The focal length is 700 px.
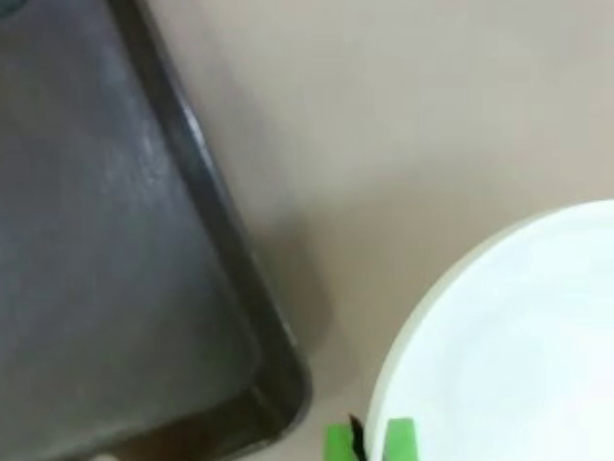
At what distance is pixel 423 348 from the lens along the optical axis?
0.472 feet

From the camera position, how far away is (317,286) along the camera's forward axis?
303 mm

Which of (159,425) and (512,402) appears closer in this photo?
(512,402)

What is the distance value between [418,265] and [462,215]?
0.096 ft

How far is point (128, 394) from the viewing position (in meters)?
0.308

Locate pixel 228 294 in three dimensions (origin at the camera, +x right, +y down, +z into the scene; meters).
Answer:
(-0.034, 0.028, 0.300)

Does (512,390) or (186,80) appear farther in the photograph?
(186,80)

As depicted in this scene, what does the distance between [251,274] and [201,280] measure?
2.8cm

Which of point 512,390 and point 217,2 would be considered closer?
point 512,390

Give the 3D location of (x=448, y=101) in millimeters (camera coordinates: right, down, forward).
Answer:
(60, -55, 289)

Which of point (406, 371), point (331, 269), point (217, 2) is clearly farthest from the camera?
point (331, 269)

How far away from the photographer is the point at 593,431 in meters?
0.154

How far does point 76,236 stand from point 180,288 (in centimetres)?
5.1

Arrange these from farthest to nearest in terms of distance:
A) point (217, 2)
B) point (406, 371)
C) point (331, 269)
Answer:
point (331, 269)
point (217, 2)
point (406, 371)

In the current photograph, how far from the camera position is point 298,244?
0.299 meters

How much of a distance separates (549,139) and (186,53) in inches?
6.34

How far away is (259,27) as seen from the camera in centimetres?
28.0

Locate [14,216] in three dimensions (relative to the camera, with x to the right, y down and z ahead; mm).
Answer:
(-128, -5, 289)

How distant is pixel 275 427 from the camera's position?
291mm

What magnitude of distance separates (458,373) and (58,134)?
205mm

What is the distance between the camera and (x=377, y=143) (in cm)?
29.2

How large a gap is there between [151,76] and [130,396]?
143 millimetres

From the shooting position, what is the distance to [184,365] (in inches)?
12.05
